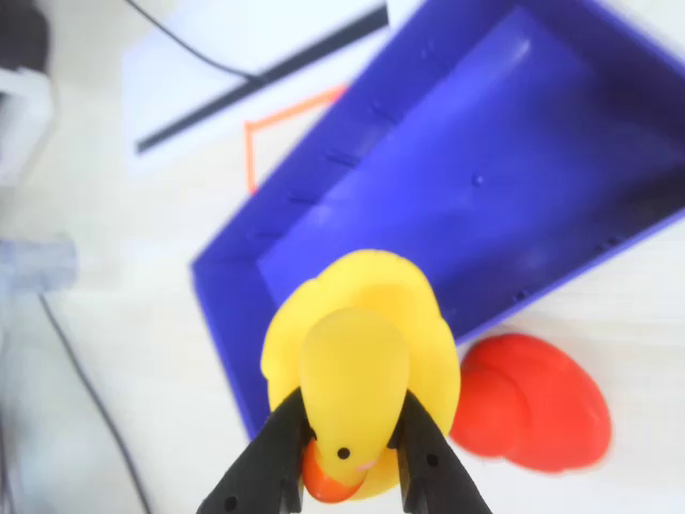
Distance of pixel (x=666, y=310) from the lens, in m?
0.139 m
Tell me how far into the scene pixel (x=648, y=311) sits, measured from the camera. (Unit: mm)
143 mm
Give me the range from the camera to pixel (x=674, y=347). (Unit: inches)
5.4 in
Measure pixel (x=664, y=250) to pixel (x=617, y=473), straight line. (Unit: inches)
3.5 in
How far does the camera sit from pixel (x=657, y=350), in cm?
14.0 cm
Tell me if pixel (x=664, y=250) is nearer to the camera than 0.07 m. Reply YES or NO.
NO
